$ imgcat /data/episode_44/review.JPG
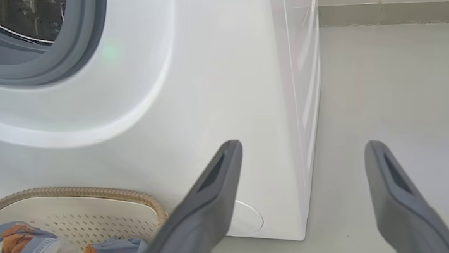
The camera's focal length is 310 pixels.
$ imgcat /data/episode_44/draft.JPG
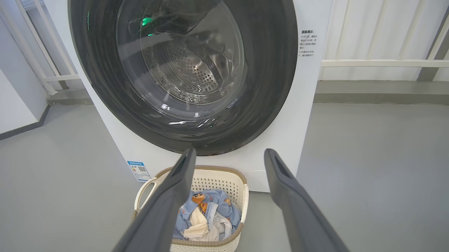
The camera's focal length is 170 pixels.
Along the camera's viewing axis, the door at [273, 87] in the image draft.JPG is 0.321 m out.
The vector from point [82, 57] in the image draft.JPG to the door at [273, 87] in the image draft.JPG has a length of 0.407 m.
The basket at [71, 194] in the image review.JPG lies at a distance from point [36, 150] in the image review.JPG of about 0.076 m.
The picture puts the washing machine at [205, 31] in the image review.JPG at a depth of 0.237 m.
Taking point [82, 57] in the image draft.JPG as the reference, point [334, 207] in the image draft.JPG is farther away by 0.148 m.
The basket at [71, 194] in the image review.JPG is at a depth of 0.464 m.
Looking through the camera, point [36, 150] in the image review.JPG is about 0.423 m away.
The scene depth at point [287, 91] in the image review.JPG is 0.269 m.
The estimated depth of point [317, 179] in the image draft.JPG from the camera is 0.604 m.
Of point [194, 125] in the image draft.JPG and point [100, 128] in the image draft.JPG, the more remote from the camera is point [100, 128] in the image draft.JPG.
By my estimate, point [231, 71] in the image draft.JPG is 0.401 m from the camera.
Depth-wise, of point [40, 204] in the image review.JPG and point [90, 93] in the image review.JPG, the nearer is point [90, 93] in the image review.JPG.
